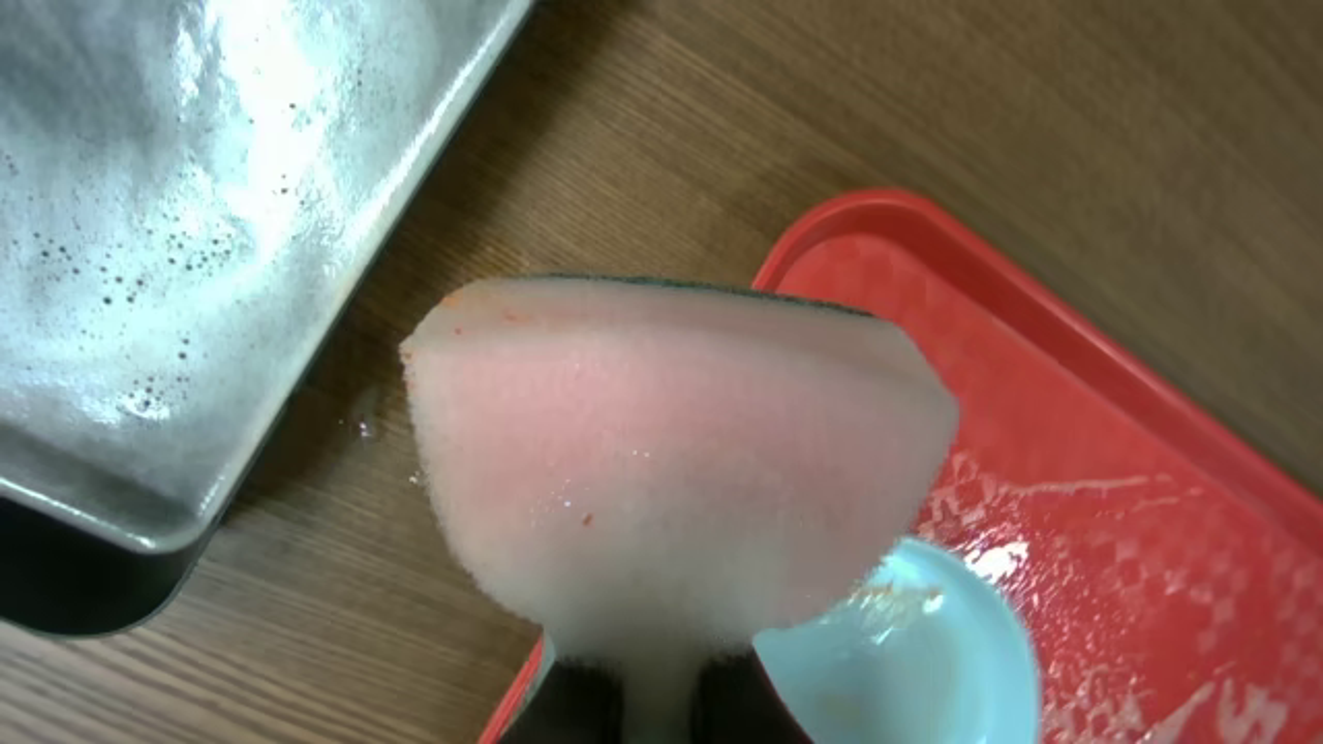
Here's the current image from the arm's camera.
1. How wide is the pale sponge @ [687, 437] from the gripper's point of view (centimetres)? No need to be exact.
5 cm
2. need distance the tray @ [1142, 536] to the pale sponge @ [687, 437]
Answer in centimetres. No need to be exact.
32 cm
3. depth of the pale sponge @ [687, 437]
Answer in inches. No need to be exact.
3 in
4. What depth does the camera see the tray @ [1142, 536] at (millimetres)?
299 mm
